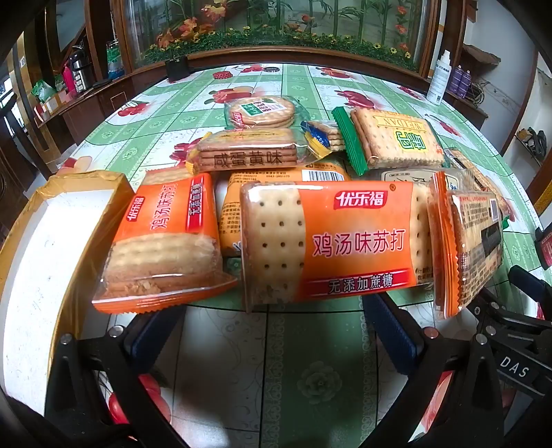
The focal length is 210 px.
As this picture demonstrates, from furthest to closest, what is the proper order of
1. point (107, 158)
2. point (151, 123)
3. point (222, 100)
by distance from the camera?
1. point (222, 100)
2. point (151, 123)
3. point (107, 158)

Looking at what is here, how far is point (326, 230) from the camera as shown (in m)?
0.086

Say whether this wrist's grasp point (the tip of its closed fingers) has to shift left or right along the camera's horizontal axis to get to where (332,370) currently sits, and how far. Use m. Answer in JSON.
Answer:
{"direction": "right", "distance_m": 0.030}

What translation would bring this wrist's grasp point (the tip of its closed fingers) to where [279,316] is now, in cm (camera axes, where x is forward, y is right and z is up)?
(-2.6, 0.4, -1.2)

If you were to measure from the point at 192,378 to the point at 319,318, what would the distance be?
2.94 inches

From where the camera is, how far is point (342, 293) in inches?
3.37

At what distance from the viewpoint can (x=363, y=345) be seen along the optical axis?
9.3 cm

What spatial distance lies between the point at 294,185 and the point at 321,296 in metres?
0.049

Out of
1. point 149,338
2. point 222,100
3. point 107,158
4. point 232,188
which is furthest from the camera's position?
point 222,100

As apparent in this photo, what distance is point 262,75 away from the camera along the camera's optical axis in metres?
0.358

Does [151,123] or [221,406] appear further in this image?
[151,123]

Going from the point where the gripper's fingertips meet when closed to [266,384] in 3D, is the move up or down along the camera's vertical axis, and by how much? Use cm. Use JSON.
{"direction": "down", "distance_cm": 4.2}

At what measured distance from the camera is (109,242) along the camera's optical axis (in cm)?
9.6

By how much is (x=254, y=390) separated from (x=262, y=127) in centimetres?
20.9

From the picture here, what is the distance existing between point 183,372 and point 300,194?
0.106m

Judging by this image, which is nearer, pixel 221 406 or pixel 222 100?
pixel 221 406

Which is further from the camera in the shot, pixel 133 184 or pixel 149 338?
pixel 133 184

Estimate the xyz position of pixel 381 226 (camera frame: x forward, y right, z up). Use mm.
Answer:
(85, 47, 1)

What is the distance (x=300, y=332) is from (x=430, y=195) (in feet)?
0.311

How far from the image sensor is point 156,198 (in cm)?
11.9

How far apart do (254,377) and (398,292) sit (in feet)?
0.314

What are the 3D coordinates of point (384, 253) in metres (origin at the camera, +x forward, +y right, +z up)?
(0.085, 0.050, -0.011)

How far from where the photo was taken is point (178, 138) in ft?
0.677

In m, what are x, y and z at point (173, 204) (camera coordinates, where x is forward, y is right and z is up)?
(0.115, -0.059, 0.014)

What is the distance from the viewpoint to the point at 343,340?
0.095m

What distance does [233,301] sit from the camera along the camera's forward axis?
10.9 cm

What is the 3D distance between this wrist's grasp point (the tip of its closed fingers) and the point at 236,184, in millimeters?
67
